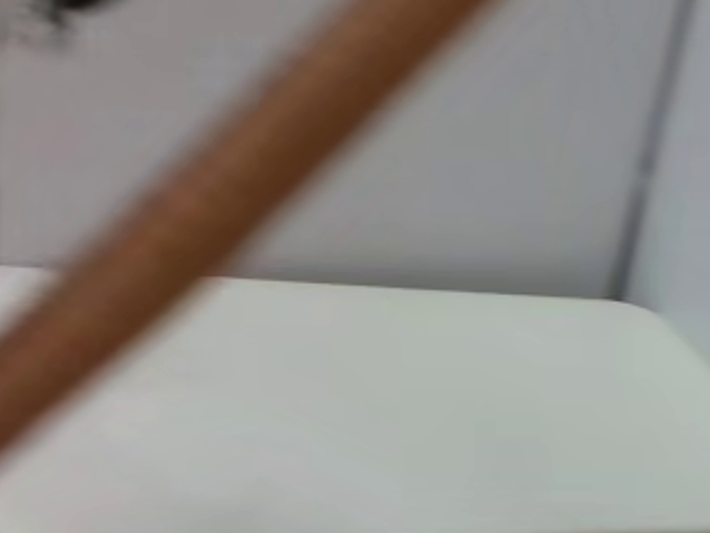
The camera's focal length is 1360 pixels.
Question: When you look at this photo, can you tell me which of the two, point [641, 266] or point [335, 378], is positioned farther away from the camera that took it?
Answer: point [641, 266]

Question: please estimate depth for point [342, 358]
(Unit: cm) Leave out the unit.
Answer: 71.2

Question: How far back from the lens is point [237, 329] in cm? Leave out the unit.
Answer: 73.2

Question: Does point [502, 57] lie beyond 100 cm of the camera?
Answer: no

